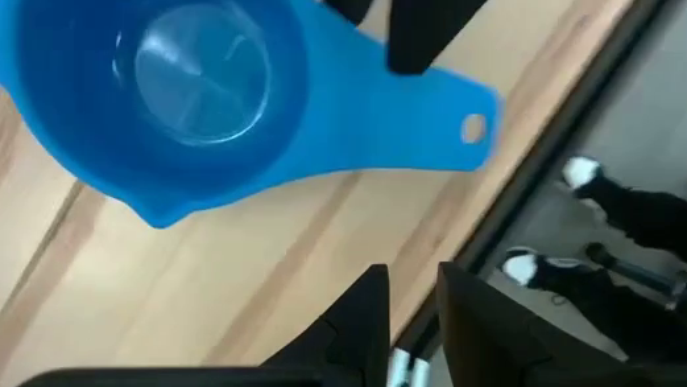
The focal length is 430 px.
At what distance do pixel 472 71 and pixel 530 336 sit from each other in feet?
0.429

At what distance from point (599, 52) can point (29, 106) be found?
203 mm

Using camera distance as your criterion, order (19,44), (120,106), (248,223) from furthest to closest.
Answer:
(248,223)
(120,106)
(19,44)

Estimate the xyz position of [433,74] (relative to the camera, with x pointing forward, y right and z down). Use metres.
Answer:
(0.131, 0.028, -0.036)

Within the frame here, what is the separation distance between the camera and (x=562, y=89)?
178 millimetres

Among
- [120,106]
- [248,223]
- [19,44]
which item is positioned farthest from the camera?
[248,223]

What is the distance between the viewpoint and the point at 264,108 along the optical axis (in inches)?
6.37

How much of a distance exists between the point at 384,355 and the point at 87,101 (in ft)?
0.383

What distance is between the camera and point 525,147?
18.2 cm

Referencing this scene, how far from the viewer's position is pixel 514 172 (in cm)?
18.6

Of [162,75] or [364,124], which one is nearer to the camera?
[364,124]

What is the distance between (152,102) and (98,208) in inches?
1.77

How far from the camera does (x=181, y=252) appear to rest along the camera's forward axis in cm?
17.2

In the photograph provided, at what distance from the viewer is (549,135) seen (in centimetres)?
18.2

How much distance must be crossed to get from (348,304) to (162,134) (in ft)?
0.363

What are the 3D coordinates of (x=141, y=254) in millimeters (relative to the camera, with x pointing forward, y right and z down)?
(170, -78, 24)

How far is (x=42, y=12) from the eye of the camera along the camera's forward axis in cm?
11.5

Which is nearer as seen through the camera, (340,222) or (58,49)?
(58,49)

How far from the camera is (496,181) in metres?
0.184

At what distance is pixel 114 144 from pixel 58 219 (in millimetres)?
51

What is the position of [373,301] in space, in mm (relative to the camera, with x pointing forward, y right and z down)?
(80, 6, 21)

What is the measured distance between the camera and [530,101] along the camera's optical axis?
0.582ft

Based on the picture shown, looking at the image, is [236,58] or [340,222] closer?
[236,58]
